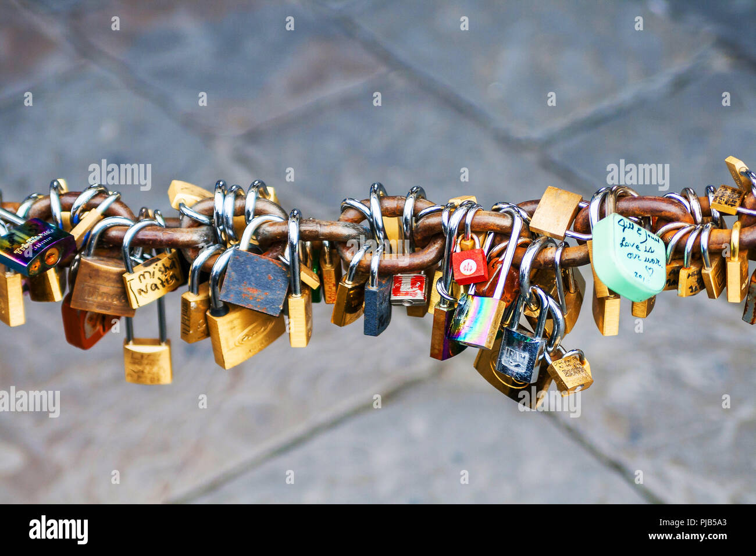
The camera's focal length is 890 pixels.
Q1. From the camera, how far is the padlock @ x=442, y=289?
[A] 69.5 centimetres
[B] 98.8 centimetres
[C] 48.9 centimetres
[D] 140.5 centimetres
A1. [C]

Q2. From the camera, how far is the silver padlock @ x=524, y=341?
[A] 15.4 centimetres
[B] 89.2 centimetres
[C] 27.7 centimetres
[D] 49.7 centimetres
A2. [D]

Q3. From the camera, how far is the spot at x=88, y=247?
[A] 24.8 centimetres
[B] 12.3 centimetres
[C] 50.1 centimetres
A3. [C]

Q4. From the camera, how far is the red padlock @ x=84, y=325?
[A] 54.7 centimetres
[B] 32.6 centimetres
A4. [A]

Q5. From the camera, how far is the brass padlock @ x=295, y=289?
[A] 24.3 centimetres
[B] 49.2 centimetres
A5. [B]

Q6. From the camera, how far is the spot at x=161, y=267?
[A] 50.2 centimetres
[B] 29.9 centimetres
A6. [A]

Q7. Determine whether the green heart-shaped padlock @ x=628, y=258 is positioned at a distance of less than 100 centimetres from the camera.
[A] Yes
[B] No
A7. [A]

